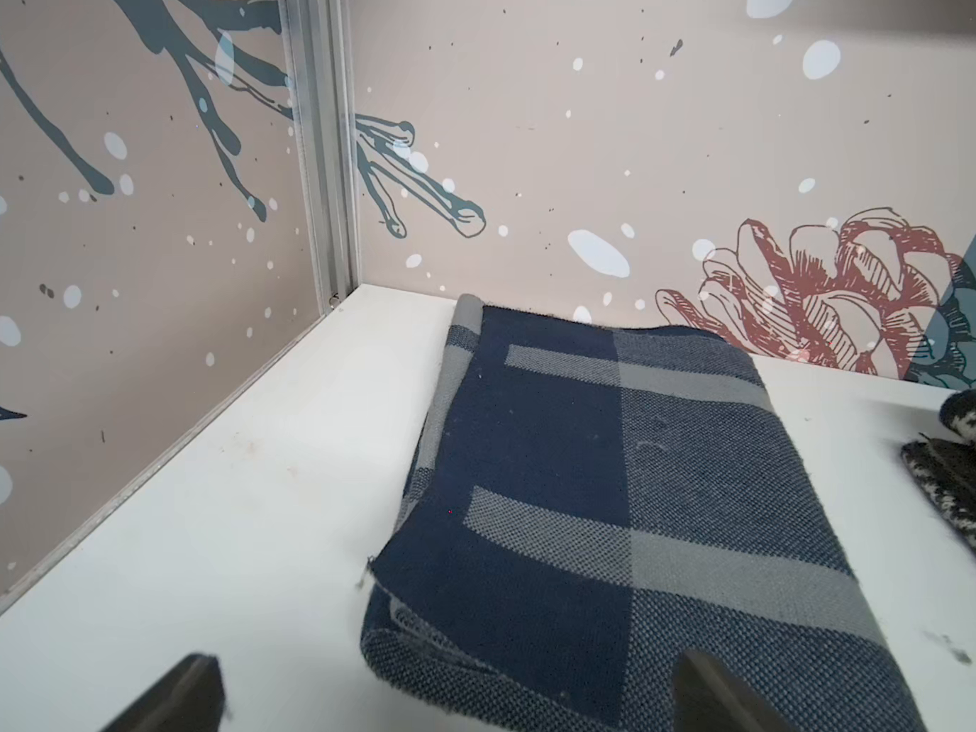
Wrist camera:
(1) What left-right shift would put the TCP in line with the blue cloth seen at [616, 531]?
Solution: 8.1 cm right.
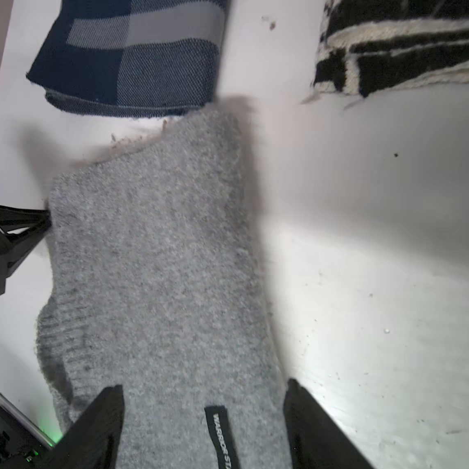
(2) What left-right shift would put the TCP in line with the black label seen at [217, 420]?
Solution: 1.3 cm right.
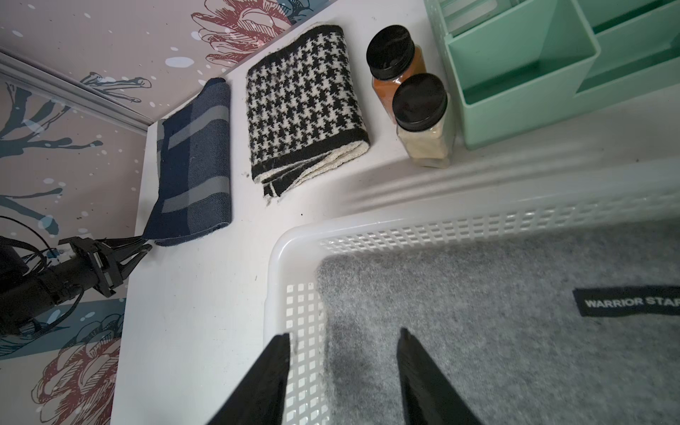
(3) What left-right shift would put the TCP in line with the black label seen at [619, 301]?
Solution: 18.4 cm right.
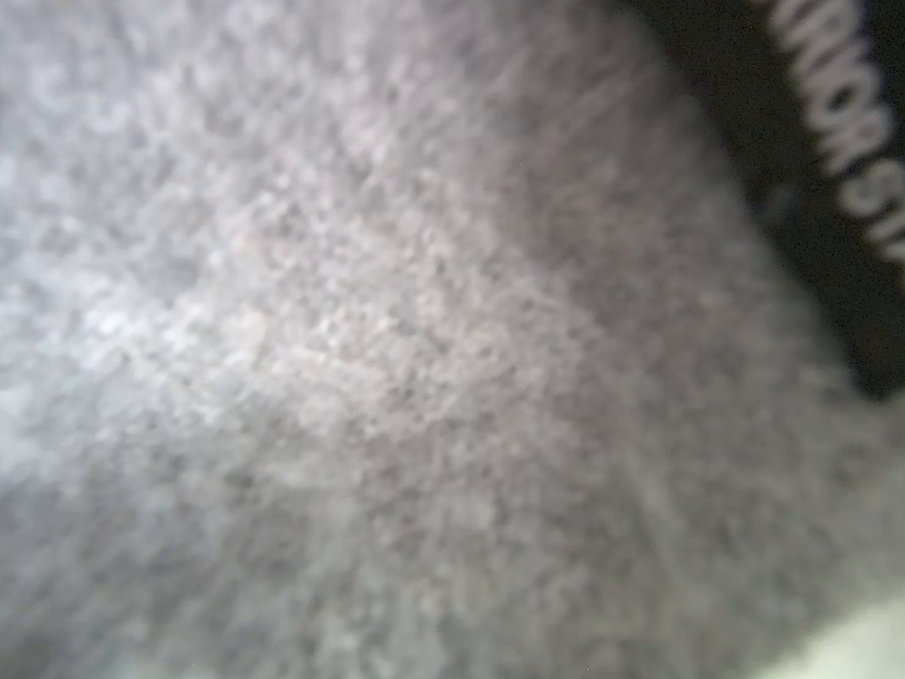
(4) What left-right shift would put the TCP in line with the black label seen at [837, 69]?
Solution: 5.4 cm right.
